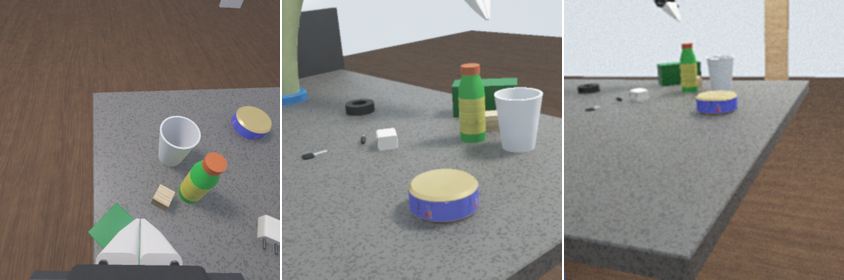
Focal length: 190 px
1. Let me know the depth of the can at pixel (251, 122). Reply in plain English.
The can at pixel (251, 122) sits 42.0cm from the camera.
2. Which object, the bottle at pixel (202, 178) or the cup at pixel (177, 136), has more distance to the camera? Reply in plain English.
Given the bottle at pixel (202, 178) and the cup at pixel (177, 136), the farther one from the lens is the cup.
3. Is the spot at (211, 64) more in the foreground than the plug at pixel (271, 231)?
no
